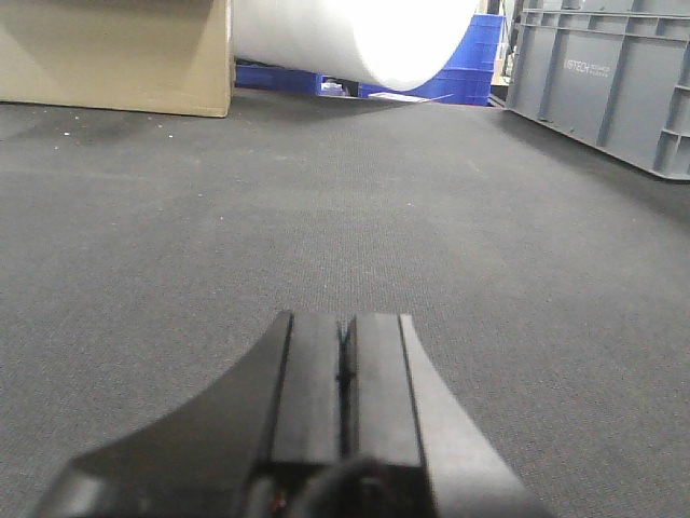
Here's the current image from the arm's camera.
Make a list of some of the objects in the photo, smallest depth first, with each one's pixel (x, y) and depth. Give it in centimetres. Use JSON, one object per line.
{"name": "gray plastic crate", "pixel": [618, 84], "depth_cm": 88.3}
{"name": "cardboard box", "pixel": [167, 56], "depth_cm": 94.2}
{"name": "white cylindrical roll", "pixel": [395, 44], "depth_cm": 109.9}
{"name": "blue plastic crate", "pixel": [247, 76], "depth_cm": 132.6}
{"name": "blue plastic crate", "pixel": [478, 49], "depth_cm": 148.4}
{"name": "blue plastic crate", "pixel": [466, 86], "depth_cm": 153.8}

